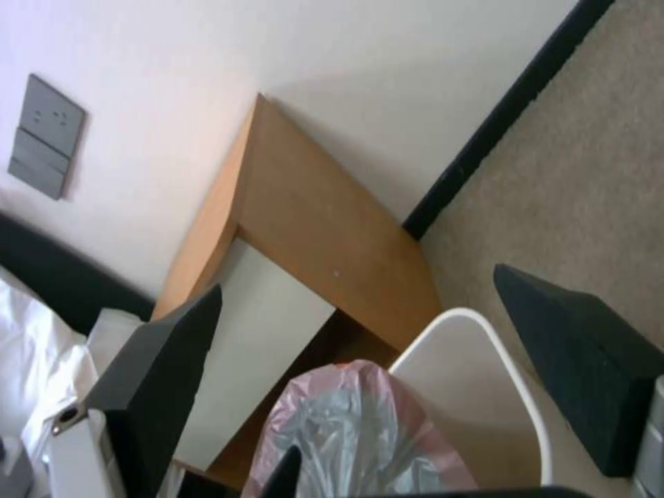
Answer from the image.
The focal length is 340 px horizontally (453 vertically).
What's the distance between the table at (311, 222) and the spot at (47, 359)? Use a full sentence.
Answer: A straight line from the table at (311, 222) to the spot at (47, 359) would be 557 millimetres long.
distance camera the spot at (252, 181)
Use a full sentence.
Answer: From where the picture was taken, the spot at (252, 181) is about 430 millimetres away.
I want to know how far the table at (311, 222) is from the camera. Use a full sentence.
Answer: The table at (311, 222) has a depth from the camera of 483 millimetres.
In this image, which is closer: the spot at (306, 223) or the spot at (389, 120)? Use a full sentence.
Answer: Between the spot at (306, 223) and the spot at (389, 120), the one that comes first in depth is the spot at (306, 223).
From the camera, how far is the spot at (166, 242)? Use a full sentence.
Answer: The camera is separated from the spot at (166, 242) by 752 millimetres.
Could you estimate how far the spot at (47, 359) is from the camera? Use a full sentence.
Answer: The spot at (47, 359) lies at roughly 625 millimetres from the camera.
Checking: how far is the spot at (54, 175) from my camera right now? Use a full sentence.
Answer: Seen from the camera, the spot at (54, 175) lies at a depth of 656 millimetres.
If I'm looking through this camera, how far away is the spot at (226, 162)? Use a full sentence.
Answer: From the lens, the spot at (226, 162) is about 607 millimetres away.
